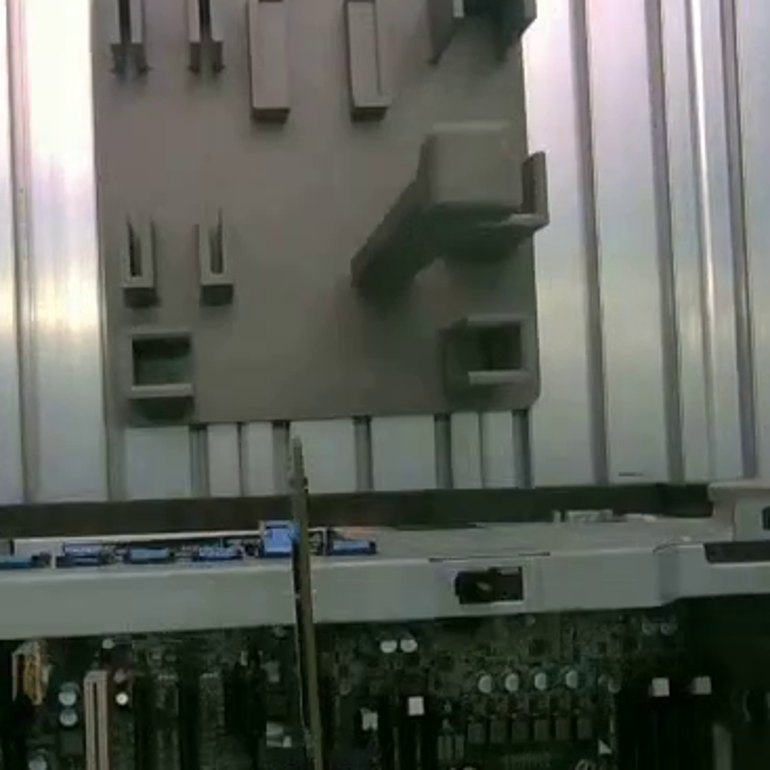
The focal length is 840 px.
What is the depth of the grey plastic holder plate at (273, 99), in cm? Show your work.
True size ≈ 20.2 cm
Edges: (100, 199), (544, 183)
Apparent size = √((544 − 100)² + (199 − 183)²) = 444 px
Depth = focal length × true size ÷ apparent size = 840 × 20.2 ÷ 444 = 38.2 cm
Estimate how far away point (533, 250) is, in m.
0.403
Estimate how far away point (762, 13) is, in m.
0.420
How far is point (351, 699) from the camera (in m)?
0.381
